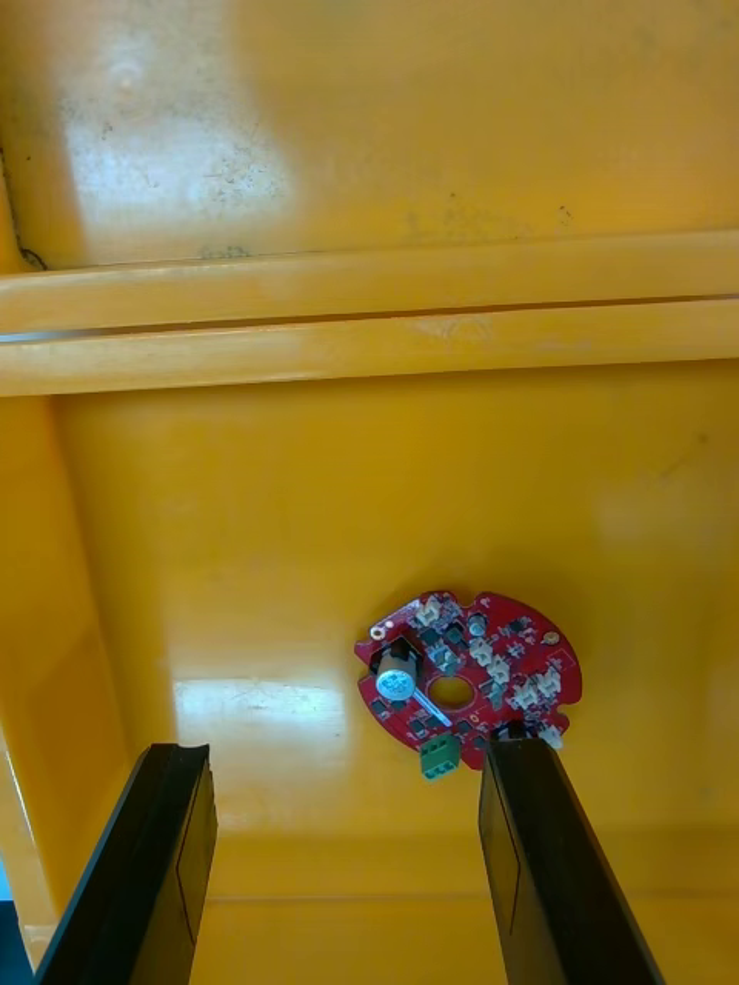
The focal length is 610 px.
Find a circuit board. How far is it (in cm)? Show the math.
Pixel: (467, 677)
Endpoints: (367, 706), (571, 649)
Size in the image = sqrt((571 - 367)^2 + (706 - 649)^2) = 212 px
Physical size ≈ 9.1 cm
Distance from the camera = focal length * physical size / size in the image = 610 * 9.1 / 212 = 26.2 cm
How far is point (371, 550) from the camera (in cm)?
24.7
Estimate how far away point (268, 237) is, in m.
0.213
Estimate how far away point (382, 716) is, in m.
0.267
